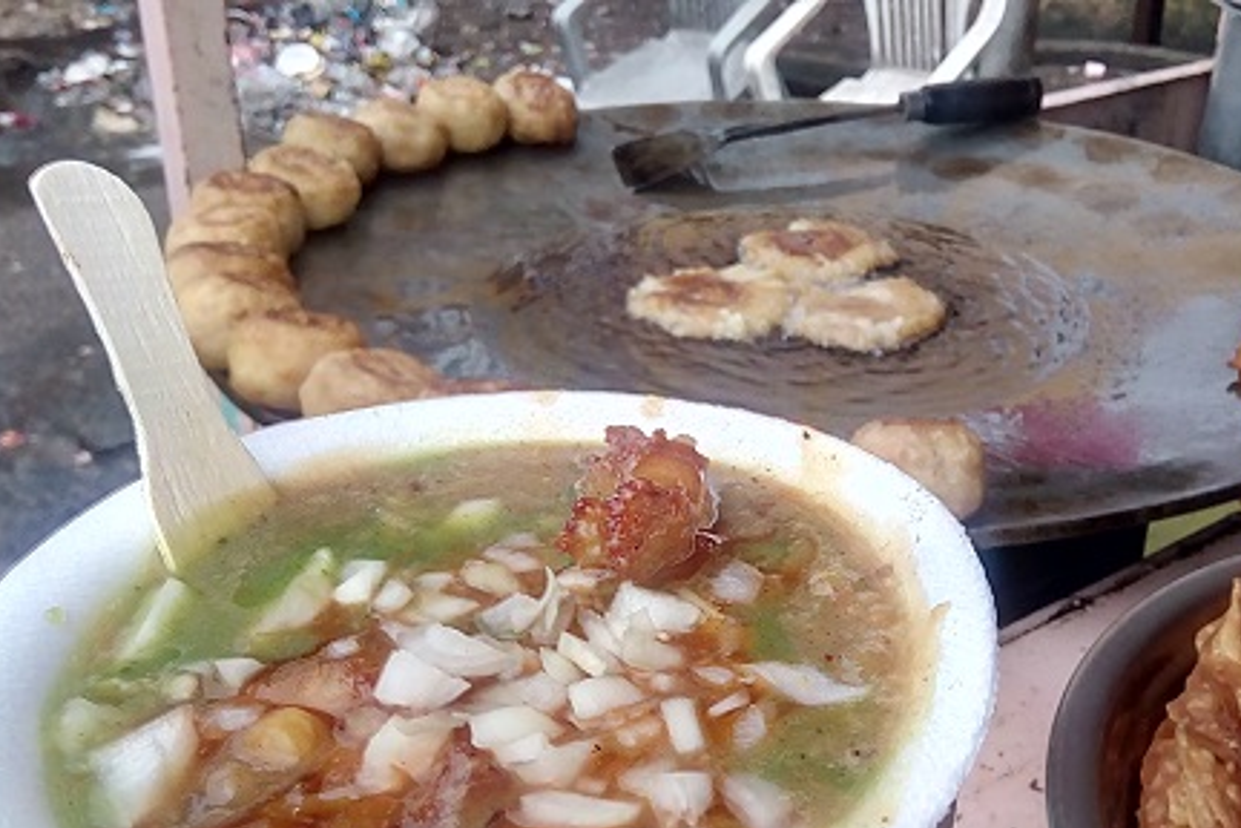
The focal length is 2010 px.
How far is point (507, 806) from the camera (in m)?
0.420
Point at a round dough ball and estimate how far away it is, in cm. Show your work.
Pixel: (363, 380)
Endpoints: (300, 389), (435, 369)
Span in the image = sqrt((435 - 300)^2 + (389 - 369)^2) = 136 px
True span ≈ 4.8 cm
Distance from the camera = focal length * true span / span in the image = 2010 * 4.8 / 136 = 70.9 cm
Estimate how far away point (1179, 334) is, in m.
0.847
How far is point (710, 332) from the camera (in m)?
0.831
